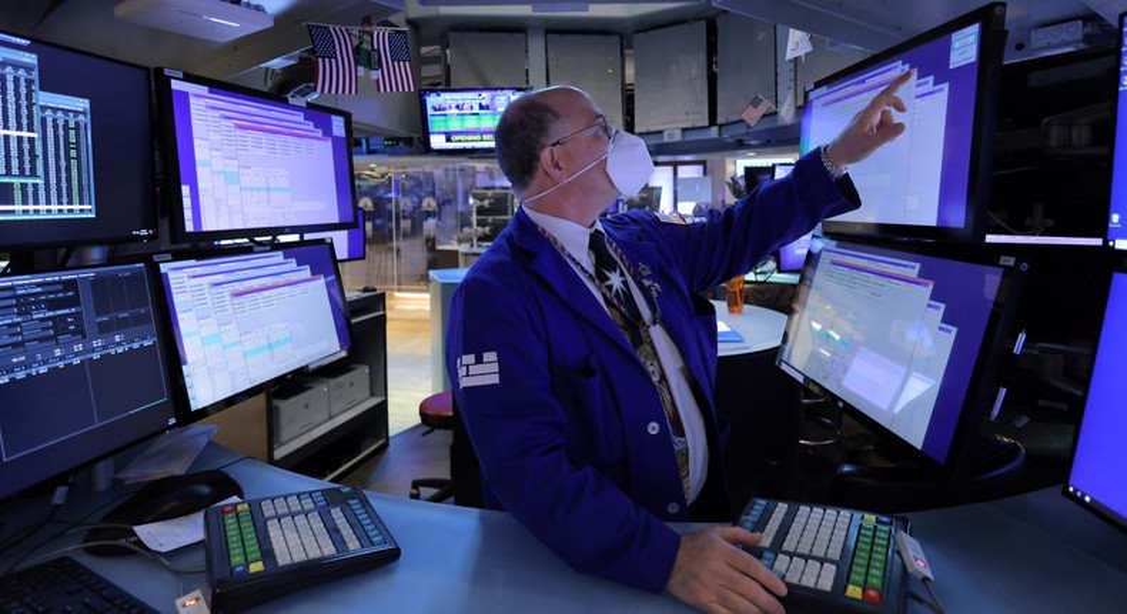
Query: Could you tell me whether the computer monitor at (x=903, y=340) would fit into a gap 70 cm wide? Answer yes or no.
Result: Yes
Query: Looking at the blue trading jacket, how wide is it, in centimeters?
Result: Approx. 48 cm
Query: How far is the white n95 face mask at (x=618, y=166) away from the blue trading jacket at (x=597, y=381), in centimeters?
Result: Approx. 45 cm
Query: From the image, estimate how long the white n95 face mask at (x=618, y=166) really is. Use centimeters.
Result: Approx. 25 cm
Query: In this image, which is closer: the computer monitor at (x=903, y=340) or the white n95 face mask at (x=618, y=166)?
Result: The computer monitor
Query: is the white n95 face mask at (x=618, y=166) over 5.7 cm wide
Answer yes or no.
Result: Yes
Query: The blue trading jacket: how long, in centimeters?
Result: Approx. 75 cm
